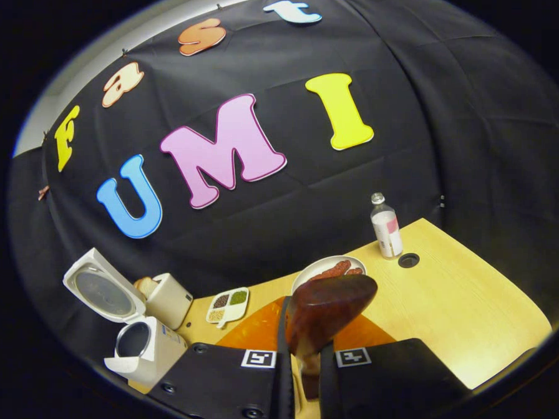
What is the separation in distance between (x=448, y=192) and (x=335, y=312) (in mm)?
905

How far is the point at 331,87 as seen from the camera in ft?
1.82

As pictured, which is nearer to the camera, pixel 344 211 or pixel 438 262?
pixel 438 262

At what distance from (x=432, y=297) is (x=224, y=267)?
2.253 feet

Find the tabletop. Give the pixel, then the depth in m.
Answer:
[408, 260], 0.406 m

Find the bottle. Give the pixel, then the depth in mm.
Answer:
(386,226), 411 mm

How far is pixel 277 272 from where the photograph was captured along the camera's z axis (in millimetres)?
729

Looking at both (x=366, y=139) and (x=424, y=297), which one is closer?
(x=424, y=297)

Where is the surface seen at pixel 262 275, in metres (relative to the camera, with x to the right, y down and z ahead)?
(-0.071, 0.291, 0.737)

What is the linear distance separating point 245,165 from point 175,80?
493 millimetres

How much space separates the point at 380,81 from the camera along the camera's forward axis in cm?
54.8

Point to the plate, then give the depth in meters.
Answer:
(317, 267), 0.547 meters

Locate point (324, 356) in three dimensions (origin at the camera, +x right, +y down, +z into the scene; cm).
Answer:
(1.7, 7.5, 6.4)

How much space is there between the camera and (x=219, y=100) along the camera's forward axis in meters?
0.56

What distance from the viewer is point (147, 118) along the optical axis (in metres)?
0.55

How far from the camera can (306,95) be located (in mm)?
566

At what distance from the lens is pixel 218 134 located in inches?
23.05

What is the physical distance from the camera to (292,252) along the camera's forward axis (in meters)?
0.70

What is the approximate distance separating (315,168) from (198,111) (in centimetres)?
46.0

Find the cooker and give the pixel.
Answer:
[143, 350]

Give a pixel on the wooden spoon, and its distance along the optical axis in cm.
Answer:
(327,303), 5.9 cm

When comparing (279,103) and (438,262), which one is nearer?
(438,262)
